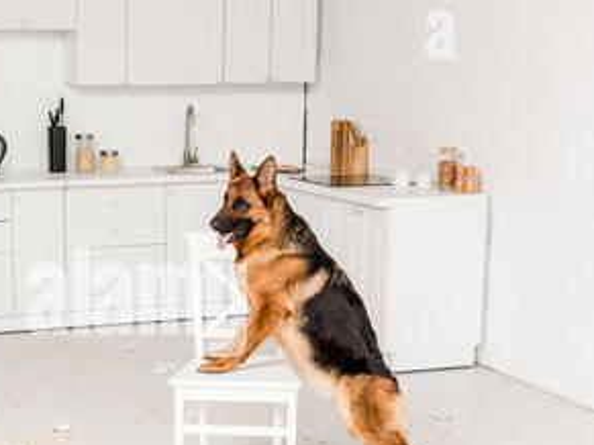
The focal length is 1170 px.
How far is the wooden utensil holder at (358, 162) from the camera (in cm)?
659.4
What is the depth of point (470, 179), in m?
5.668
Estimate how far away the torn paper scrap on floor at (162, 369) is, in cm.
573.8
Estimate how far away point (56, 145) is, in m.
6.773
